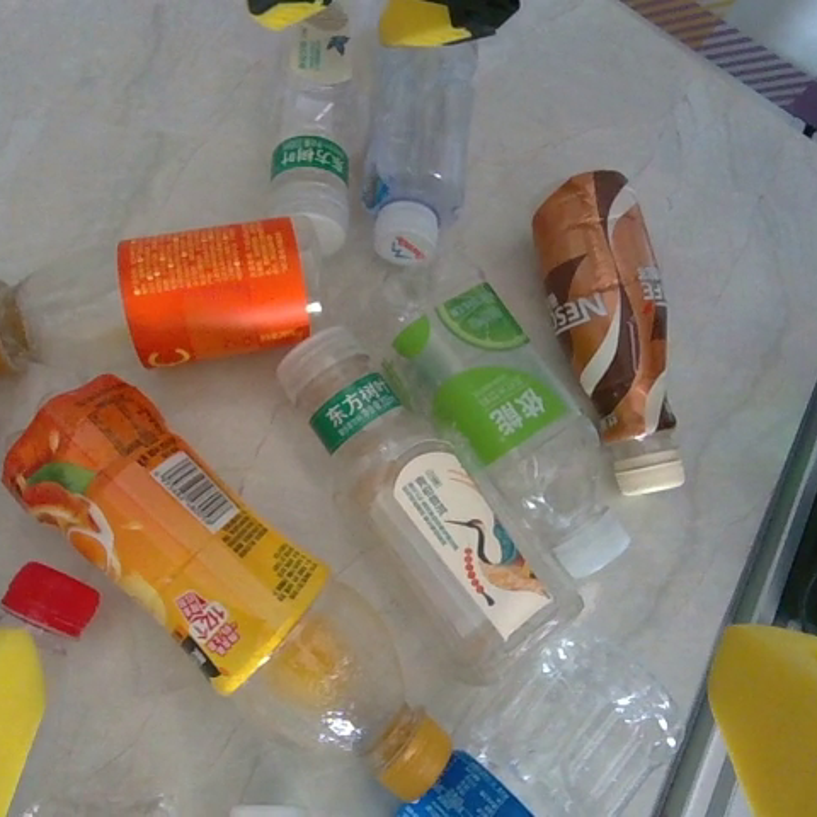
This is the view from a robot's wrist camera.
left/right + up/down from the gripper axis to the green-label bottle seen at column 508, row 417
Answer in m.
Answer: 0.060 meters to the right, 0.058 meters down
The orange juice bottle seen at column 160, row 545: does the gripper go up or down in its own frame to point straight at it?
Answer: down
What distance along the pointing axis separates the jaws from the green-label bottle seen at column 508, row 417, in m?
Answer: 0.192 meters
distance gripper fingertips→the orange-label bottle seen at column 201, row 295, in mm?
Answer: 216 millimeters
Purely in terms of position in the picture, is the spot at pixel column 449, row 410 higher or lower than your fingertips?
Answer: higher
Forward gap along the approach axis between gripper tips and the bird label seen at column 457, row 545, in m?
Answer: 0.146 meters
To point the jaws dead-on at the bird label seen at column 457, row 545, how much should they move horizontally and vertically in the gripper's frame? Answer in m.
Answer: 0.034 meters to the right, 0.091 meters down
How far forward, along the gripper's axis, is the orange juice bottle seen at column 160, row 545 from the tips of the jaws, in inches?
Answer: 5.0 inches
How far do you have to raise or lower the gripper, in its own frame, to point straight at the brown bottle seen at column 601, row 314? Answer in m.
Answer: 0.029 meters down
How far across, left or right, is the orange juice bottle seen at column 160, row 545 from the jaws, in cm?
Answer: 7.6 centimeters to the left
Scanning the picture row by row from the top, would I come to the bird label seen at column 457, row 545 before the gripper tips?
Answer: yes
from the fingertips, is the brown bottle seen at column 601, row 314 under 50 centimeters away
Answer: yes
